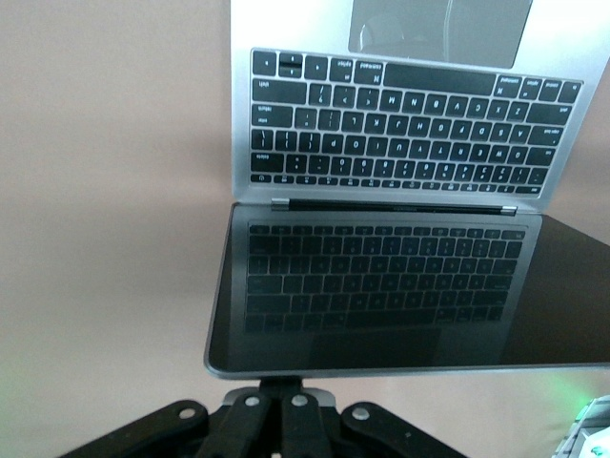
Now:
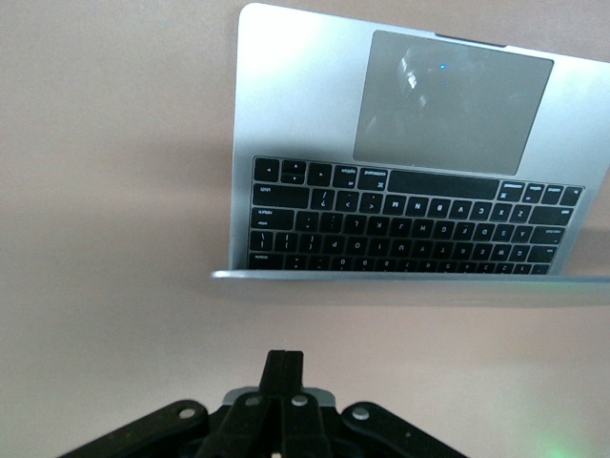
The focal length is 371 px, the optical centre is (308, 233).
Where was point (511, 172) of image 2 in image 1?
[508, 64]
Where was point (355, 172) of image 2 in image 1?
[350, 65]
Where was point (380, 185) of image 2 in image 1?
[376, 79]
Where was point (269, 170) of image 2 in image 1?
[266, 63]
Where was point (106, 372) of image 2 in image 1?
[120, 279]
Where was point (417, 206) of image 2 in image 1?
[414, 102]
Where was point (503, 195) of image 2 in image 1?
[500, 90]
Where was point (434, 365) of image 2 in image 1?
hidden
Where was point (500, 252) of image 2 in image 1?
[498, 153]
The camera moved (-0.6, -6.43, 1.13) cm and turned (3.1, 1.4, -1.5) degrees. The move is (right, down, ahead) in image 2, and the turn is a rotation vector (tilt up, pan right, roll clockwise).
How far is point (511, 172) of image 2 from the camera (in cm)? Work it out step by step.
In image 1: (508, 64)
Lens distortion: small
With the camera's turn undone = (508, 64) rotated by (-3.1, -1.4, 1.5) degrees = (496, 95)
Parallax in y = 95 - 172 = -77 px
Pixels from centre = 95 - 233 = -138 px
Depth = (focal length · move down - pixels from centre · move ahead) / parallax = (371 · (-6.43) - (-138) · 1.13) / (-77) = (-2385.53 - (-155.94)) / (-77) = -2229.59 / (-77) = 29.0 cm
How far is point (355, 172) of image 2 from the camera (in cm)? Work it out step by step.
In image 1: (350, 65)
Lens distortion: small
With the camera's turn undone = (350, 65) rotated by (-3.1, -1.4, 1.5) degrees = (344, 90)
Parallax in y = 90 - 172 = -82 px
Pixels from centre = 90 - 233 = -143 px
Depth = (focal length · move down - pixels from centre · move ahead) / parallax = (371 · (-6.43) - (-143) · 1.13) / (-82) = (-2385.53 - (-161.59)) / (-82) = -2223.94 / (-82) = 27.1 cm
